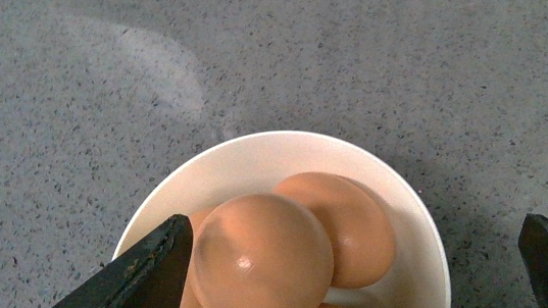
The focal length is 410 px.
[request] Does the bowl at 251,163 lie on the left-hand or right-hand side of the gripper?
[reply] left
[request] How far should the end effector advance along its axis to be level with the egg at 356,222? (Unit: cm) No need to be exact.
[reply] about 4 cm
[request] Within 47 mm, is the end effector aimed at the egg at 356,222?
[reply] yes
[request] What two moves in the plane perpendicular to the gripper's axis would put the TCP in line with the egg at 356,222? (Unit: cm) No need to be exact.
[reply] right: 1 cm; down: 4 cm
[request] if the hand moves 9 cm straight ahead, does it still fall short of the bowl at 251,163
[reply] no
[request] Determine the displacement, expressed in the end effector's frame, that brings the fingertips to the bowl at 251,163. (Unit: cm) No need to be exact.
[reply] left: 4 cm; down: 3 cm; forward: 7 cm
